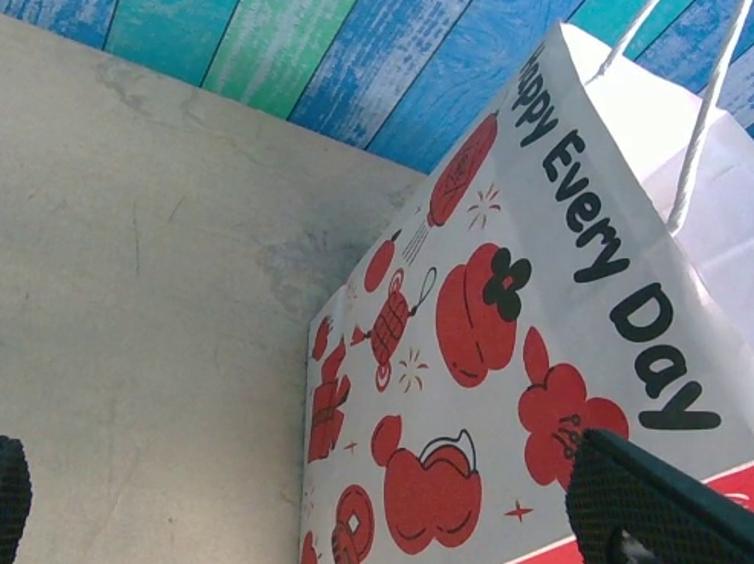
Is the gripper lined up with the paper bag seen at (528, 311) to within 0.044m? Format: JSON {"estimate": false}
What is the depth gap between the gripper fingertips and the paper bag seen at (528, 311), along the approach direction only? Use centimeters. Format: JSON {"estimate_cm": 11.0}
